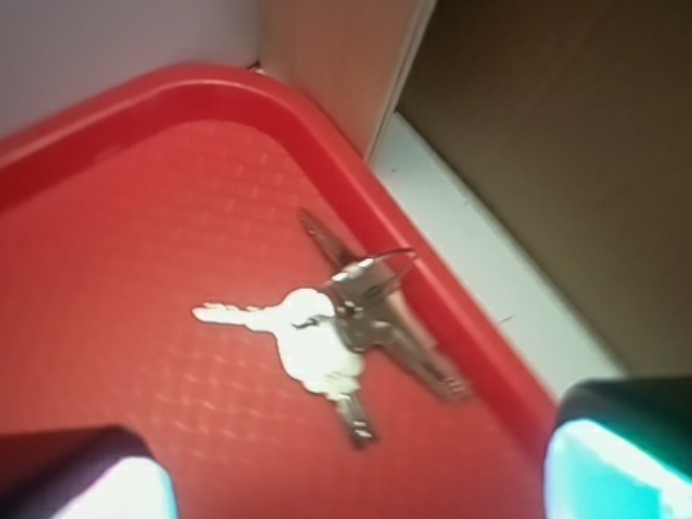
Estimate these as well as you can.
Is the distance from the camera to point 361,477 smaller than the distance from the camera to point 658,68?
no
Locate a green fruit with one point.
I don't see a green fruit.
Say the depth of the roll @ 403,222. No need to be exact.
I can't spot any roll.
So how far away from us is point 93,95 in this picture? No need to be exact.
about 21 centimeters
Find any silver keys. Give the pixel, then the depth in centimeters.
346,322, 20 centimeters
